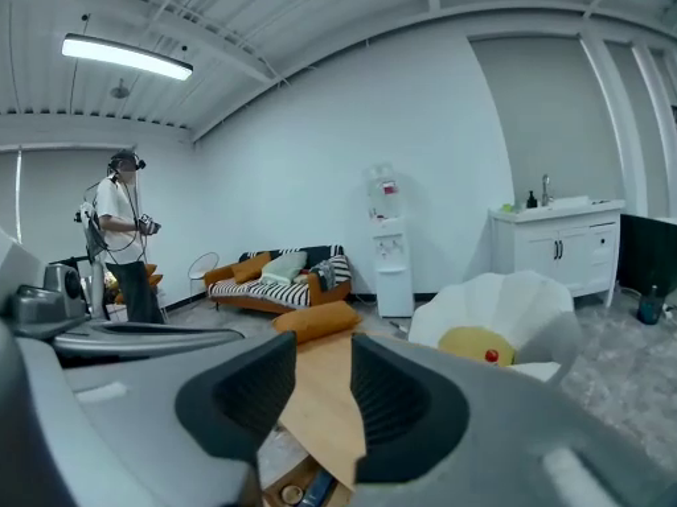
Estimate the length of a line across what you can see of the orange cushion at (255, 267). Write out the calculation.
Actual size ≈ 43.1 cm
Edges: (234, 276), (269, 262)
Apparent size = sqrt((269 - 234)^2 + (276 - 262)^2) = 38 px
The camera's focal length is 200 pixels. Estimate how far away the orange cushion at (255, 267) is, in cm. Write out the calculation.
Distance from the camera = focal length * actual size / apparent size = 200 * 43.1 / 38 = 226.8 cm
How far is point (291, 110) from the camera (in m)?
2.065
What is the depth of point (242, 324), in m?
1.901
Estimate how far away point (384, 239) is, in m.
1.544
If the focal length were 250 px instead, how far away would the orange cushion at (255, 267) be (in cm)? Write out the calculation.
Distance from the camera = focal length * actual size / apparent size = 250 * 43.1 / 38 = 283.6 cm
